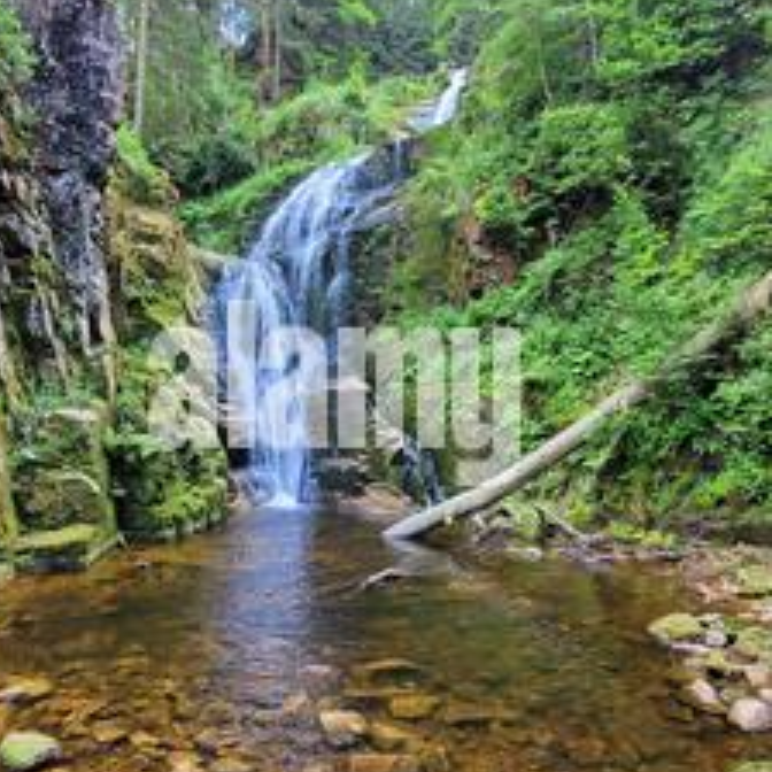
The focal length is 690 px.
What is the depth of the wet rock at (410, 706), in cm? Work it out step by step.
Endpoints: (387, 703), (440, 703)
Physical size: about 26.5 cm
Size in pixels = 440 - 387 = 53 px
Depth = focal length * physical size / size in pixels = 690 * 26.5 / 53 = 345.0 cm
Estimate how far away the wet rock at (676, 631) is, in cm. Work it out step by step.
Endpoints: (648, 629), (704, 629)
Physical size: about 34.8 cm
Size in pixels = 704 - 648 = 56 px
Depth = focal length * physical size / size in pixels = 690 * 34.8 / 56 = 428.8 cm
